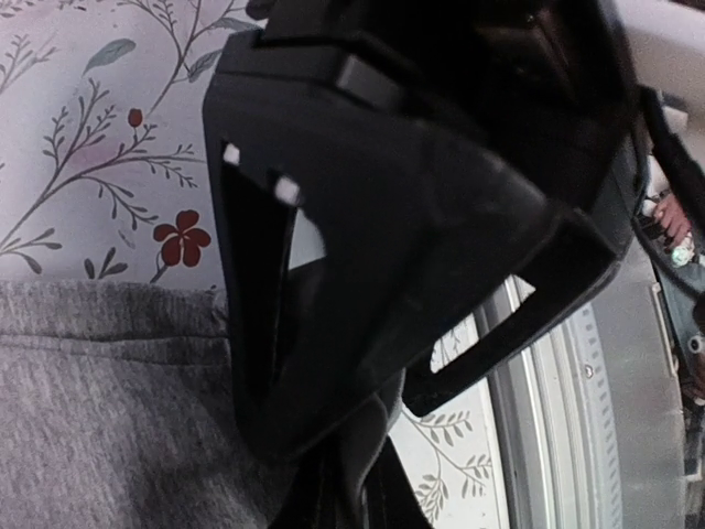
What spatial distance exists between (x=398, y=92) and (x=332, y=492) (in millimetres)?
81

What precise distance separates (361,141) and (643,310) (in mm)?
524

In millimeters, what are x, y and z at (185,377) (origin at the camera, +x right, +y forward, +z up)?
(-41, 85, -30)

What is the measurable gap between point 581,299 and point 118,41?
0.182 metres

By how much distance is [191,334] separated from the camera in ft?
0.302

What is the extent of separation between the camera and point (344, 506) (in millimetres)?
72

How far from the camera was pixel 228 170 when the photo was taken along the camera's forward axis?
6.7cm

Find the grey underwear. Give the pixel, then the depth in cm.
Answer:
(99, 419), 6.7 cm

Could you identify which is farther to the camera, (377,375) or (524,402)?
(524,402)

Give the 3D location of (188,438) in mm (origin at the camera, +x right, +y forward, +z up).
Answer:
(-38, 77, -43)

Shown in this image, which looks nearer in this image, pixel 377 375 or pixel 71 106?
pixel 377 375

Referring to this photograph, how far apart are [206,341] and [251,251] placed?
3.6 cm

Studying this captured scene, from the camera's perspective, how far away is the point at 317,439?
6.4 centimetres

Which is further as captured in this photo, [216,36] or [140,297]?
[216,36]

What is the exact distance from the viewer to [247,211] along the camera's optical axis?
0.071 meters

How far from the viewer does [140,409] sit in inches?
2.90

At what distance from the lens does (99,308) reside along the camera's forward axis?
79 mm

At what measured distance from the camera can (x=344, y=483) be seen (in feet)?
0.239
